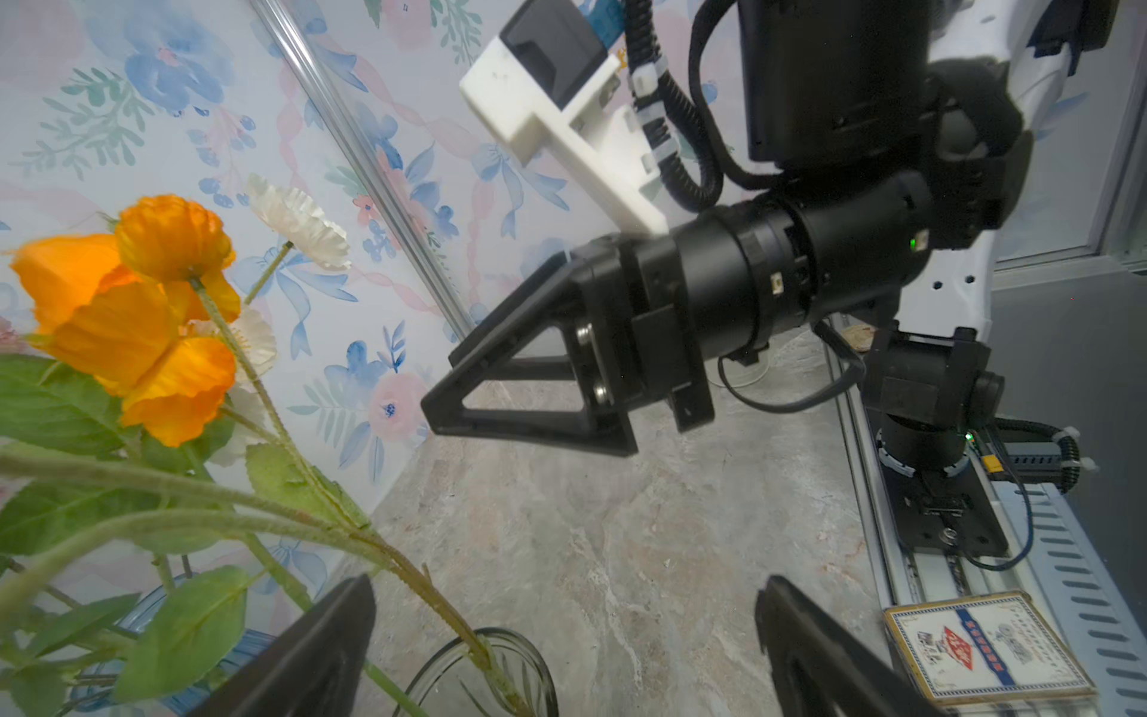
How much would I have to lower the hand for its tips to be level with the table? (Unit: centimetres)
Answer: 33.4 cm.
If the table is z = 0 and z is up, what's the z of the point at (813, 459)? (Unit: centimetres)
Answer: 0.0 cm.
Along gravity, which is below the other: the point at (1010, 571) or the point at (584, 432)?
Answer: The point at (1010, 571).
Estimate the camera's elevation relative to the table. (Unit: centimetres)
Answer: 42.2 cm.
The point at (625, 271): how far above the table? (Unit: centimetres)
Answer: 36.6 cm.
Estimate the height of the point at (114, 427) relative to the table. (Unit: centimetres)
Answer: 38.7 cm.
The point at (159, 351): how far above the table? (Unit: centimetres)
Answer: 40.3 cm.
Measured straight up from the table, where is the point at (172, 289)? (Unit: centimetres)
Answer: 42.0 cm.
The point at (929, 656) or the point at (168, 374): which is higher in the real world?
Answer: The point at (168, 374).
